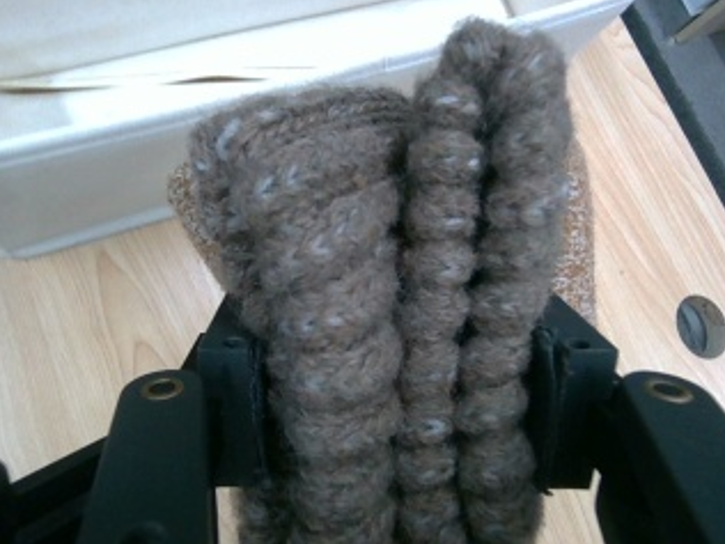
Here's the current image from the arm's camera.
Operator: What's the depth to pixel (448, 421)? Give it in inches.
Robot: roughly 3.0 inches
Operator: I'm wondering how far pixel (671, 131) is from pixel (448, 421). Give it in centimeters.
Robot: roughly 45.5 centimeters
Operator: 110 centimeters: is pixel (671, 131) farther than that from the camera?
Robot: no
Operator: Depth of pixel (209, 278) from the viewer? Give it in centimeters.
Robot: roughly 29.1 centimeters
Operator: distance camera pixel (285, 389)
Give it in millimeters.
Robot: roughly 70 millimeters
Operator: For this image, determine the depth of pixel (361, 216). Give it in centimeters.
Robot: roughly 7.1 centimeters
